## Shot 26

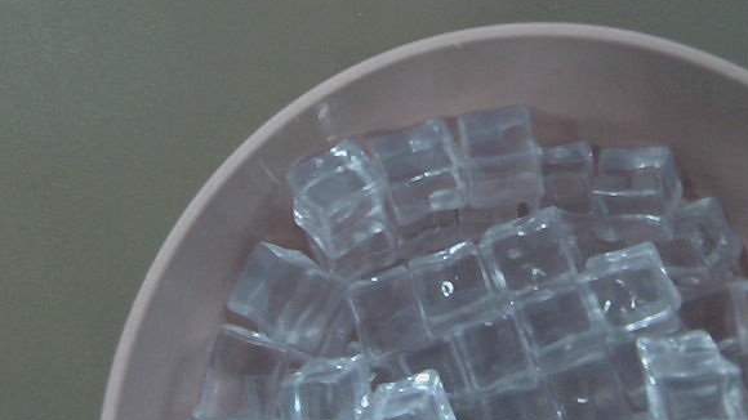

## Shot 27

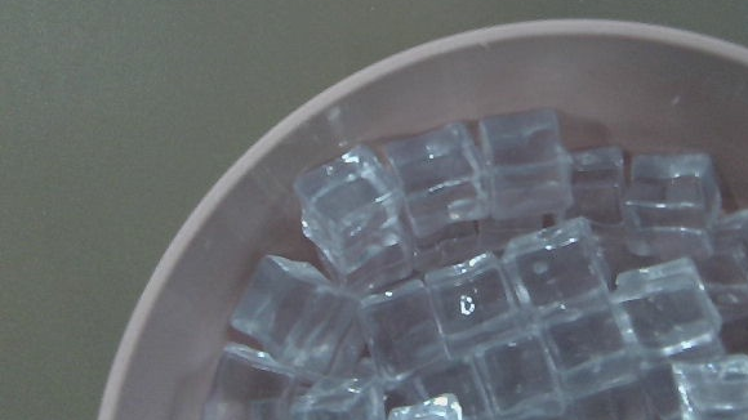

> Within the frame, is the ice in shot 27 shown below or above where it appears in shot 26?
above
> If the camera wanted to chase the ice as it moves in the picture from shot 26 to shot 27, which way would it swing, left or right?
right
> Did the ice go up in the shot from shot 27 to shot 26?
no
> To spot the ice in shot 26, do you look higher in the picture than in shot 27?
no
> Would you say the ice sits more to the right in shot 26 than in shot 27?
no
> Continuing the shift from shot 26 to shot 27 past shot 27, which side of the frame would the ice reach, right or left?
right
